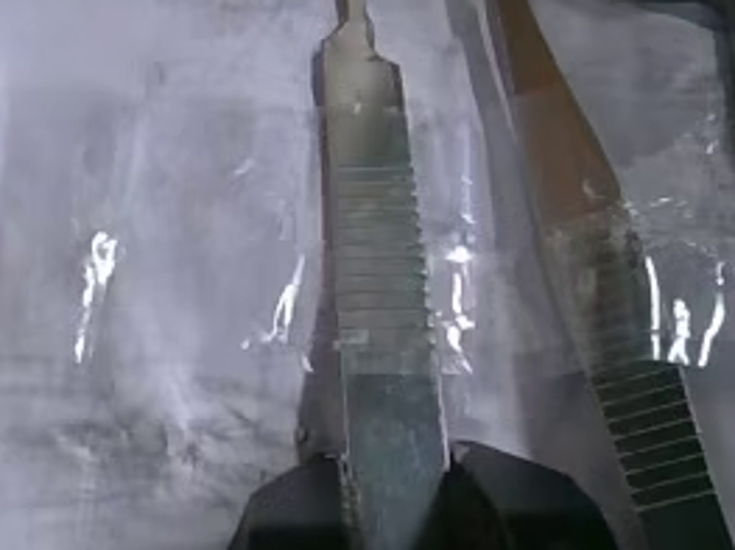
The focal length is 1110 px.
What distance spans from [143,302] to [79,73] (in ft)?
0.108

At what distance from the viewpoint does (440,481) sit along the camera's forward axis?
9.1 centimetres

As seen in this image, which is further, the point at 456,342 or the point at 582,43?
the point at 582,43

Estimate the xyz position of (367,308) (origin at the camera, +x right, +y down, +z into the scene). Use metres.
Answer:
(0.000, 0.003, 0.106)

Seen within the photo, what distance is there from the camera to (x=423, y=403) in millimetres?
97

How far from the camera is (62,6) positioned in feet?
0.432

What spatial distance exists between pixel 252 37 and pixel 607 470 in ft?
0.208

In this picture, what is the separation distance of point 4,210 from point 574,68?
6.4 cm

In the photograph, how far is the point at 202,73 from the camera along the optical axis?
0.412 feet

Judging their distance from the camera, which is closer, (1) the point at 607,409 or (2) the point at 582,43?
(1) the point at 607,409

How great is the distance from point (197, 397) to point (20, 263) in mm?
24

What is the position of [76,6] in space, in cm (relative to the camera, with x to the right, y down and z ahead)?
(-3.4, -3.1, 13.2)

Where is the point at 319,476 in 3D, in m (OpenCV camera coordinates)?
(-0.004, 0.016, 0.087)

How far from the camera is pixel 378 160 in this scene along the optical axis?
117 millimetres

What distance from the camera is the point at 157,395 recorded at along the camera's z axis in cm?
10.2

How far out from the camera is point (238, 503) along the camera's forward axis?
0.097m

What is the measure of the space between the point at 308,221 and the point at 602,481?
0.039m

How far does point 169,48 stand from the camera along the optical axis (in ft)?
0.420

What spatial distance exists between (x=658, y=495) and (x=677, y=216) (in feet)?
0.102

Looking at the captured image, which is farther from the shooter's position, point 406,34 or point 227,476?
point 406,34

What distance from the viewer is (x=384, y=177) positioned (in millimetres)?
116
